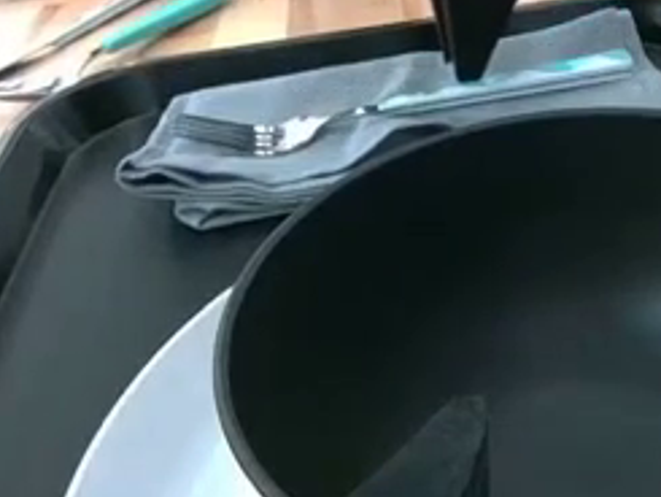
1. The point at (128,414) further away than the point at (360,47)? (yes/no)
No.
2. What's the as-the-crow-flies distance from the point at (128,414) to the point at (659,320)? Round it.
14 cm.
3. How much distance separates the camera from the point at (659,320)? Round it.
22 cm.
4. camera to the point at (414,9) distance pls
Round it.
54 cm.
5. What's the distance from my viewpoint to the point at (114,487)? Round it.
22 cm.
6. At what distance from the camera does the point at (470,368) appear? Round it.
23 cm.
